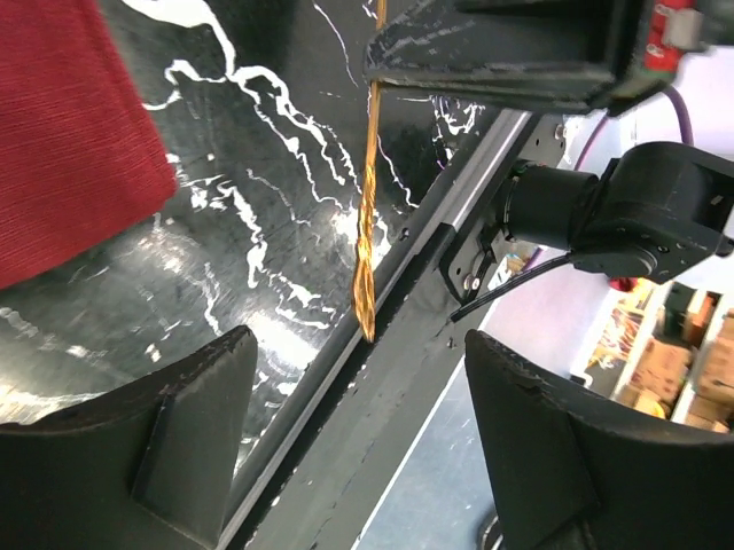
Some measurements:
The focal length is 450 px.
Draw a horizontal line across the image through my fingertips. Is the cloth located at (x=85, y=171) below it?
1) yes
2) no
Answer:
2
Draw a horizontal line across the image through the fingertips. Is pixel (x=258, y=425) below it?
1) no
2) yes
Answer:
2
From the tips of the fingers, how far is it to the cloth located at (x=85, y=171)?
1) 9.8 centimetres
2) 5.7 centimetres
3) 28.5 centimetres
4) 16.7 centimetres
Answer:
1
